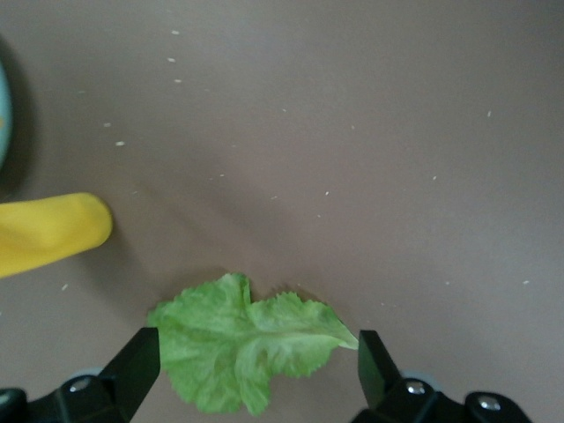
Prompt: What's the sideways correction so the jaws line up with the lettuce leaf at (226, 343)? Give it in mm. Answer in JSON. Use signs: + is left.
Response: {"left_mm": 35}

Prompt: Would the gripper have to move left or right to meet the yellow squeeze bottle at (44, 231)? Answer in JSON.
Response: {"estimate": "left"}

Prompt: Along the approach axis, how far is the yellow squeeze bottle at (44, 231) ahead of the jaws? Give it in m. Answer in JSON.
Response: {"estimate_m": 0.061}

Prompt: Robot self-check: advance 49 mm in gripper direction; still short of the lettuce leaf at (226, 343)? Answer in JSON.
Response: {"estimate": true}

